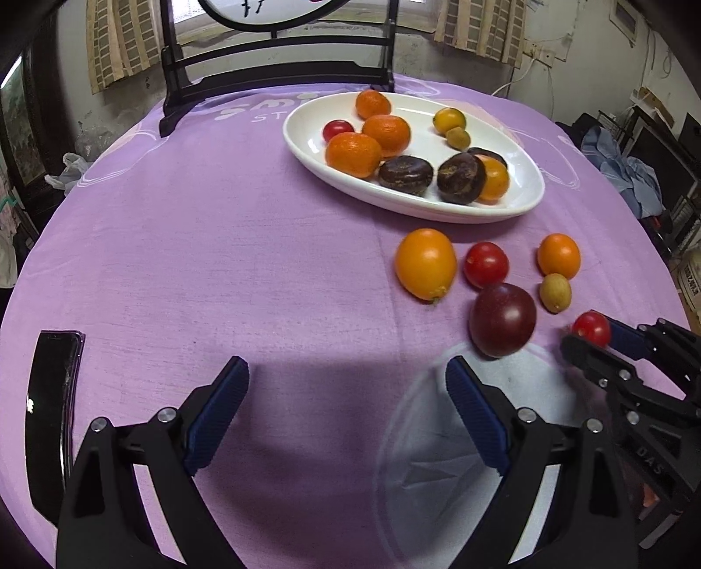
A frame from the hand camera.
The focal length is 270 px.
Point [284, 488] lies at roughly 3.7 inches from the camera.
The straight-line distance between point [302, 143] and point [452, 164] is 5.2 inches.
In this image, the depth of point [486, 168] is roughly 6.9 inches.
The range offset of point [302, 143] beyond point [145, 263] is 2.5 inches.
Relative to point [334, 519], point [452, 164] is further back by 3.5 inches.
Looking through the camera, point [333, 142] is about 7.0 inches away.
Measured point to point, point [334, 519] and point [284, 488] are 1.1 inches apart.
The real-world distance between point [486, 168] and point [145, 263] is approximately 10.5 inches.
